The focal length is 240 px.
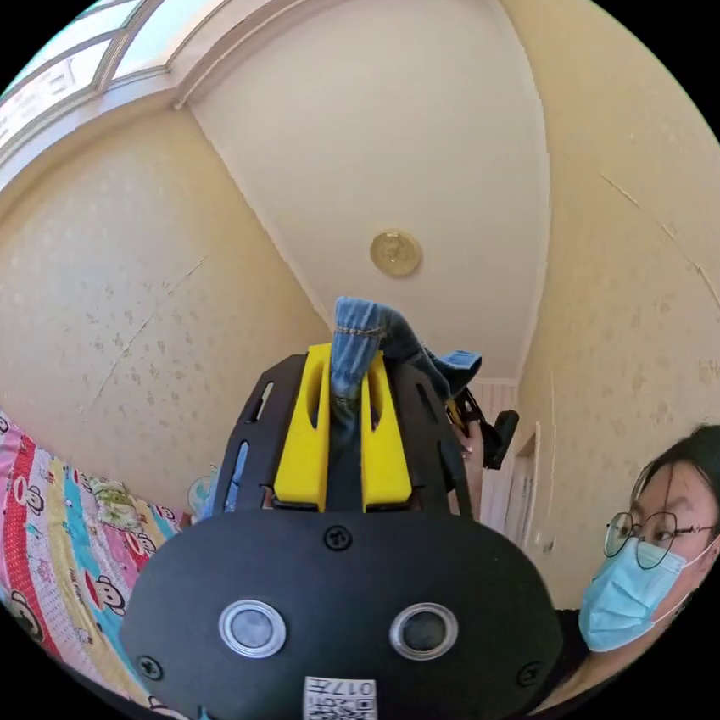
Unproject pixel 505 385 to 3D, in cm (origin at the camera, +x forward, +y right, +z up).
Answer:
(258.8, 176.1, -31.4)

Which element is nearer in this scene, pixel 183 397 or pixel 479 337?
pixel 183 397

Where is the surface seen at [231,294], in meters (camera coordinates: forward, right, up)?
(1.644, -0.995, 0.503)

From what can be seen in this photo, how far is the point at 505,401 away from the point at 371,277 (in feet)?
6.756

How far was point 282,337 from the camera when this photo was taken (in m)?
2.138

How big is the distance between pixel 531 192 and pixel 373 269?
1349 millimetres

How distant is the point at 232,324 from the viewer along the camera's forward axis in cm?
167.6

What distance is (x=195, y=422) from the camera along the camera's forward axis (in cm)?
142.7

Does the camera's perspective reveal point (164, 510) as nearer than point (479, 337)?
Yes

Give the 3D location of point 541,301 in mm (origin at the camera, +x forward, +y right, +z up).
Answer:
(1632, 1518, 469)

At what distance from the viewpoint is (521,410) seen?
209.1cm

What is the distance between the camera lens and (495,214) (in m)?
1.288

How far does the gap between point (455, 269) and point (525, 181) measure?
84.4 cm

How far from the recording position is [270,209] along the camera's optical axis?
66.25 inches

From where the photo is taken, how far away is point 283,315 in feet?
6.980

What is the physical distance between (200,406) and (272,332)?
2.930 feet

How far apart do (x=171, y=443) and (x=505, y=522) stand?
2934mm

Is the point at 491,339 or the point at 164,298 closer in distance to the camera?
the point at 164,298

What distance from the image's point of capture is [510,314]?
185.9cm

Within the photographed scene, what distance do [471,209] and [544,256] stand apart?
667mm

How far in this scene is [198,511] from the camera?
118.9 centimetres
